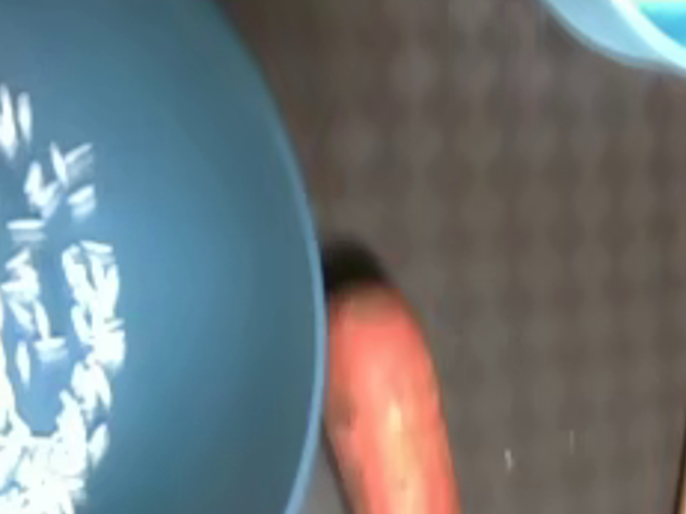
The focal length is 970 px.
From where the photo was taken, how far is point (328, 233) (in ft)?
0.80

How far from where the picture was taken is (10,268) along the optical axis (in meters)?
0.22

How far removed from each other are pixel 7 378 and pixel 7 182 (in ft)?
0.13

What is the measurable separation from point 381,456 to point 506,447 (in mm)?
53

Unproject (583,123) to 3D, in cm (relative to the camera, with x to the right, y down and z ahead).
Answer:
(6.8, -3.8, 27.0)

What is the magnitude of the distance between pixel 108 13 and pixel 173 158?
0.03 m

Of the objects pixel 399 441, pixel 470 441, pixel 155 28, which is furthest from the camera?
pixel 470 441

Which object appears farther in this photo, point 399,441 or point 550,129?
point 550,129

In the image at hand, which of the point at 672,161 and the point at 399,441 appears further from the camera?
the point at 672,161

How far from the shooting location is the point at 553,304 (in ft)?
0.88

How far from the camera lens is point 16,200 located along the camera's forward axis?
220 millimetres

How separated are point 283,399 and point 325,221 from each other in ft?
0.19

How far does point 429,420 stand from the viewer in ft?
0.76

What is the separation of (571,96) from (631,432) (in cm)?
10.1

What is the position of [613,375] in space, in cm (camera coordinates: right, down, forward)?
(8.0, 3.5, 27.6)

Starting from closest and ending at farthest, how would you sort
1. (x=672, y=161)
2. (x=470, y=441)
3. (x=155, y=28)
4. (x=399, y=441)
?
(x=155, y=28), (x=399, y=441), (x=470, y=441), (x=672, y=161)

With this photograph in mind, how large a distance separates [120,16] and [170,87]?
1.5 cm

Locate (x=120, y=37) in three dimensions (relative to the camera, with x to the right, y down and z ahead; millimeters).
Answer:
(-41, -42, 204)

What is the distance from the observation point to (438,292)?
25.6cm

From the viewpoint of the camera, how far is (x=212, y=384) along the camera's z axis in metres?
0.22

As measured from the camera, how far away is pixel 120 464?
0.23 m

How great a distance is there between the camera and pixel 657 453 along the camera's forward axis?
283mm

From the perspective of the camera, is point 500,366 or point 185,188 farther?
point 500,366
